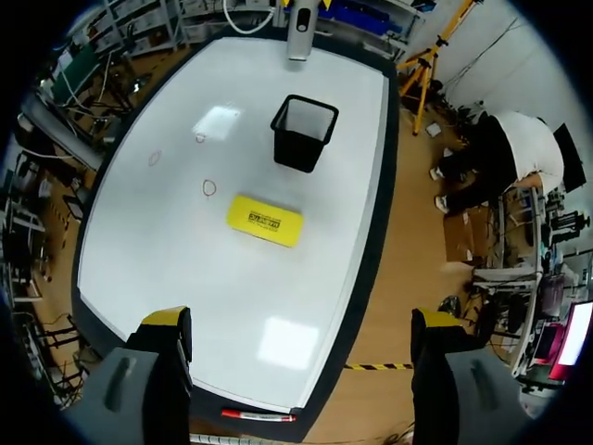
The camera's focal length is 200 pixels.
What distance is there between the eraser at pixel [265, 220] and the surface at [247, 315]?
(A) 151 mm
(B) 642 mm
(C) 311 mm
(A)
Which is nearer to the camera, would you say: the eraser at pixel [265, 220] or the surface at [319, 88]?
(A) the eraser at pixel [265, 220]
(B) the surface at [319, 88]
(A)
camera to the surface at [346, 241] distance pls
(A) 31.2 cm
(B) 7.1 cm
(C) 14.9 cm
(A)
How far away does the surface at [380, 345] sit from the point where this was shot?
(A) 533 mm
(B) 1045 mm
(B)
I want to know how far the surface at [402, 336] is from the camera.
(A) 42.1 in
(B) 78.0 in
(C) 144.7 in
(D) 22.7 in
(A)
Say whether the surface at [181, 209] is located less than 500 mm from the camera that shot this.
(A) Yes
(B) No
(A)
